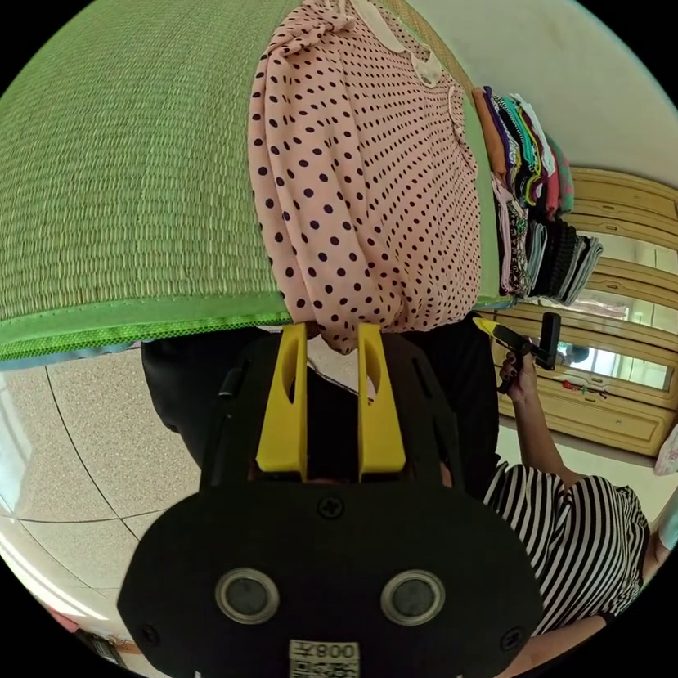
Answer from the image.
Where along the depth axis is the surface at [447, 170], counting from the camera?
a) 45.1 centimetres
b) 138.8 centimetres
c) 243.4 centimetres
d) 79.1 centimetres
a
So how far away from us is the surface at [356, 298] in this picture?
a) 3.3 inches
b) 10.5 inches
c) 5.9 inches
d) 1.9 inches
b
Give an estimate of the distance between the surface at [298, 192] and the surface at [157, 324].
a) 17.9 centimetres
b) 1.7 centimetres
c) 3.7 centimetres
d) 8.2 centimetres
a
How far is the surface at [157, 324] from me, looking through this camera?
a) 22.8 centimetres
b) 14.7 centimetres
b
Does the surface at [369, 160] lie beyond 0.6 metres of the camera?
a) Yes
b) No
b
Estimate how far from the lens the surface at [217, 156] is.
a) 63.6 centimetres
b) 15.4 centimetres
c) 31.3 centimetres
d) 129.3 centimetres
b
